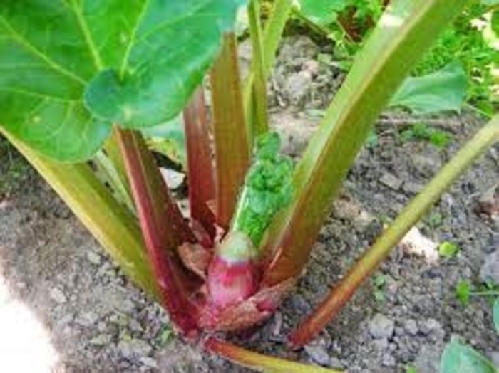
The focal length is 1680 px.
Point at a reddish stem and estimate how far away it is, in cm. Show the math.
Position in the image: (160, 230)
Edge pixels: (129, 130), (192, 335)
Size in the image = √((192 − 129)² + (335 − 130)²) = 214 px
Real size ≈ 20.5 cm
Depth = focal length × real size / size in the image = 1680 × 20.5 / 214 = 160.9 cm
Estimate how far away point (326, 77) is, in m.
2.023
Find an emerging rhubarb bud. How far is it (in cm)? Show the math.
Position in the image: (250, 225)
Edge pixels: (222, 307), (279, 138)
Size in the image = √((279 − 222)² + (307 − 138)²) = 178 px
Real size ≈ 16.7 cm
Depth = focal length × real size / size in the image = 1680 × 16.7 / 178 = 157.6 cm
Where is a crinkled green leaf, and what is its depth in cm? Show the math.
Position in the image: (264, 188)
Edge pixels: (251, 239), (278, 135)
Size in the image = √((278 − 251)² + (239 − 135)²) = 107 px
Real size ≈ 9.8 cm
Depth = focal length × real size / size in the image = 1680 × 9.8 / 107 = 153.9 cm
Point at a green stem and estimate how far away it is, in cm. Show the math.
Position in the image: (261, 359)
Edge pixels: (204, 344), (341, 371)
Size in the image = √((341 − 204)² + (371 − 344)²) = 140 px
Real size ≈ 13.3 cm
Depth = focal length × real size / size in the image = 1680 × 13.3 / 140 = 159.6 cm
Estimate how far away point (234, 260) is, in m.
1.588
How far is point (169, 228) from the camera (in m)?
1.645
